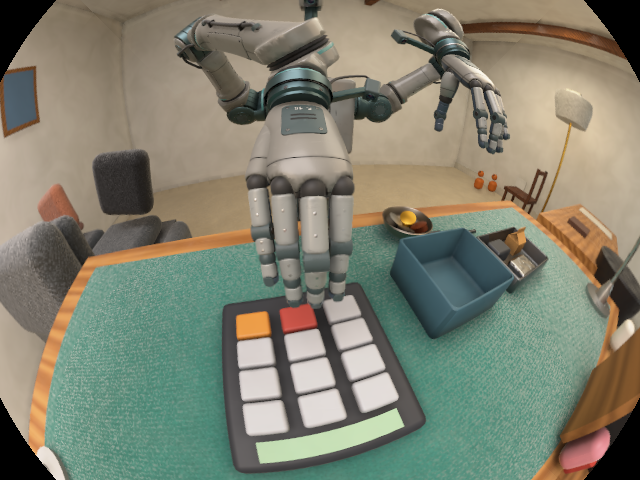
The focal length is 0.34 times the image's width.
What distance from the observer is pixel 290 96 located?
0.15 metres

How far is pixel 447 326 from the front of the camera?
0.24 meters

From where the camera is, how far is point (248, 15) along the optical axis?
155.9cm

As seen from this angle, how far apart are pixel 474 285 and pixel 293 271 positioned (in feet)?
1.23

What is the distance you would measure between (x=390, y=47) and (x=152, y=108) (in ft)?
11.71

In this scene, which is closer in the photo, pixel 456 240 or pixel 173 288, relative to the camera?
pixel 173 288

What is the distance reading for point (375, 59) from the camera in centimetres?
231.4

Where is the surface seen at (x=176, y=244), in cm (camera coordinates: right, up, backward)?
(-33.9, -1.1, -43.0)

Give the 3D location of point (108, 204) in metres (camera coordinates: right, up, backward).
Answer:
(-1.113, 0.187, -0.728)

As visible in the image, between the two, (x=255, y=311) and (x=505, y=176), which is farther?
(x=505, y=176)

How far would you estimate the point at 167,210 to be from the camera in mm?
2176

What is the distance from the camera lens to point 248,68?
2.07 metres

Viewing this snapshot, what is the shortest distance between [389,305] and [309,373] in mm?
170

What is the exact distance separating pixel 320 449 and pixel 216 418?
0.417 feet

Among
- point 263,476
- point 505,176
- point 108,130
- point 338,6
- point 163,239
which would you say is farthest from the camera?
point 505,176

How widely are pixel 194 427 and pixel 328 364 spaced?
18.9cm

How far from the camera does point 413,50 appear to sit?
7.393ft

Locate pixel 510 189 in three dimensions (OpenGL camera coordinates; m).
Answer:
(2.601, 0.690, -2.062)

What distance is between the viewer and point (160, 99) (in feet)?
6.25

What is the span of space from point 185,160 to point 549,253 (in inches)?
144.19

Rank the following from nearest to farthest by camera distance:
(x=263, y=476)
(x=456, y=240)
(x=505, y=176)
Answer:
(x=263, y=476), (x=456, y=240), (x=505, y=176)

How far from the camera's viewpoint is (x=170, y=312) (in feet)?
0.93

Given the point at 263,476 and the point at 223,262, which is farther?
the point at 223,262
